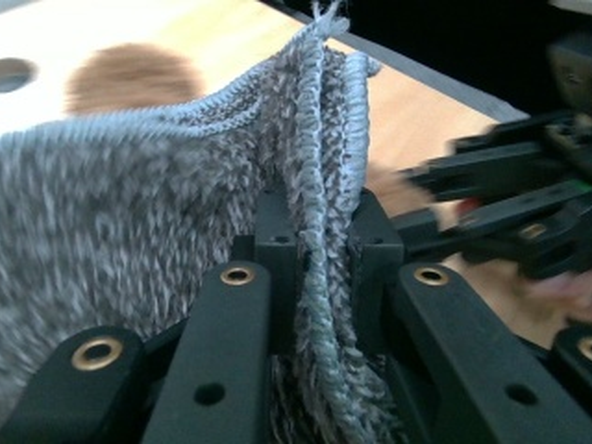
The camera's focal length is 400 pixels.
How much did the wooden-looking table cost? Can't tell from the photo
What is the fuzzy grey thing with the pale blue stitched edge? A piece of fabric, like a towel or cloth
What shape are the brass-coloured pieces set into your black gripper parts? Round, like rings
Estimate depth: the point at (428, 115). In centimetres, please. No need to be exact. approximately 35 centimeters
